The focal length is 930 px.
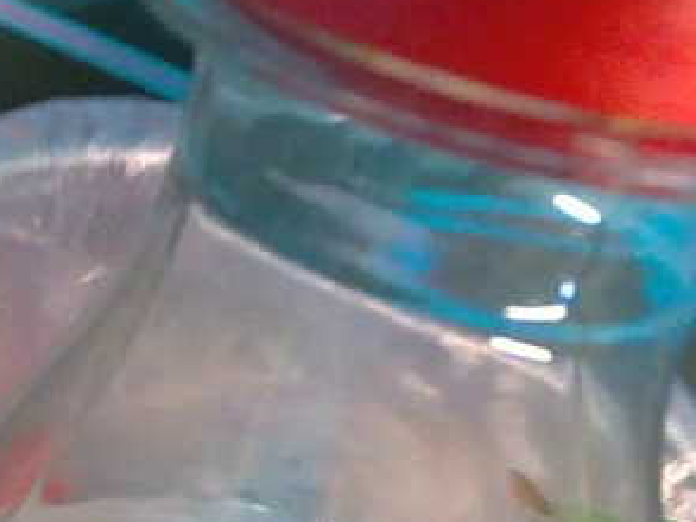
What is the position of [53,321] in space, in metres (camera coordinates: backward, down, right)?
(-0.238, 0.016, -0.078)

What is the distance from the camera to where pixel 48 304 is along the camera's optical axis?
22.9 centimetres

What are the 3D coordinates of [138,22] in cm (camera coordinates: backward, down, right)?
(-39.2, -10.4, -9.1)

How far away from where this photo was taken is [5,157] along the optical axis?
0.18 meters

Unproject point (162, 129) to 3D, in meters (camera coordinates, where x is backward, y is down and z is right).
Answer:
(-0.205, -0.030, -0.042)

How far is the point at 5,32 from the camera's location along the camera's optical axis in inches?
15.87

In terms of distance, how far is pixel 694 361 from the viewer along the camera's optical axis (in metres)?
0.52

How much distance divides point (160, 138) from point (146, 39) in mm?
211

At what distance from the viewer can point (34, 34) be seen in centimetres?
40.3

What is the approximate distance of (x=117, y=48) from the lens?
404 mm

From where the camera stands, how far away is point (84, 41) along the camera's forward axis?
0.40 meters

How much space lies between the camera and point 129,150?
0.20 meters

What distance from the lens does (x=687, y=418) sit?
0.752 ft
